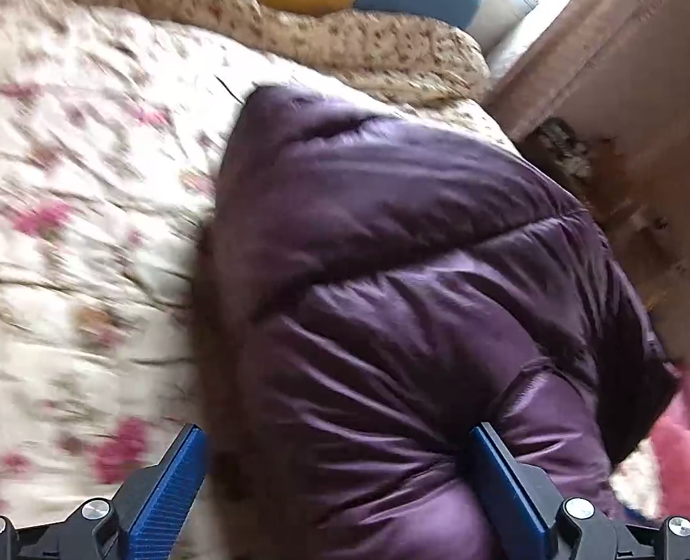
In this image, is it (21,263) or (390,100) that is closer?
(21,263)

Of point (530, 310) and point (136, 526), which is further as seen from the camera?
point (530, 310)

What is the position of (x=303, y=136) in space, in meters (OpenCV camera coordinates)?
(-0.016, -0.056, 0.146)

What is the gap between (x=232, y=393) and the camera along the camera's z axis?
138 mm

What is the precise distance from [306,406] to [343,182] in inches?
2.88

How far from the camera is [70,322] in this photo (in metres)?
0.11

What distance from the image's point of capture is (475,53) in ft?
3.20

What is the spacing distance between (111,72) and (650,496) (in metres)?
0.63

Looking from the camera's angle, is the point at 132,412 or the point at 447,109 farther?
the point at 447,109

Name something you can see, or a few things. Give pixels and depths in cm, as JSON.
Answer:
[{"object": "purple puffer jacket", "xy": [420, 311], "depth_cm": 11.3}, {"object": "floral quilt", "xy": [7, 235], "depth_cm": 11.2}]

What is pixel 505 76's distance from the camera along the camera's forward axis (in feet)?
3.90

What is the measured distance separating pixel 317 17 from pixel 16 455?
3.217 ft

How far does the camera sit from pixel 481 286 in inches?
4.80

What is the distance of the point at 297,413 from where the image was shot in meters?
0.10

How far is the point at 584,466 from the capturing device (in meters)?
0.10

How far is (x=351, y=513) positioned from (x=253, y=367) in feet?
0.17

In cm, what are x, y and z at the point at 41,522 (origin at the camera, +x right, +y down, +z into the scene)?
(-8.5, 6.4, 6.9)

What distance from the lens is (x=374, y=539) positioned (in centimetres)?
8.5
